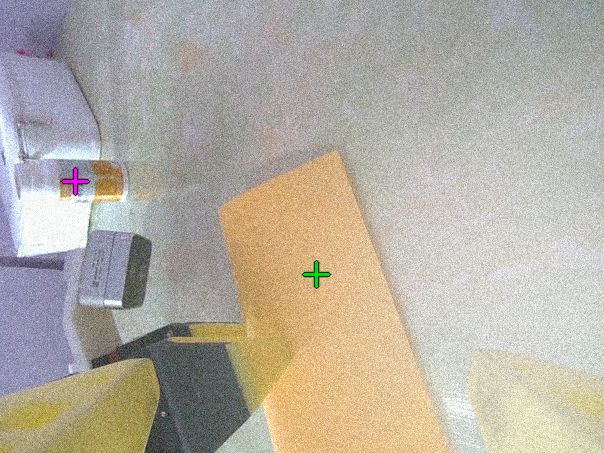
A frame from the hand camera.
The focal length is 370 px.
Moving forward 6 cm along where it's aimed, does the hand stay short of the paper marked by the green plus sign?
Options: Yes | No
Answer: Yes
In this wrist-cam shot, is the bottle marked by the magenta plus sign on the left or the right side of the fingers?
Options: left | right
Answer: left
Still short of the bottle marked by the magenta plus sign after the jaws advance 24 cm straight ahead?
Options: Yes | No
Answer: Yes
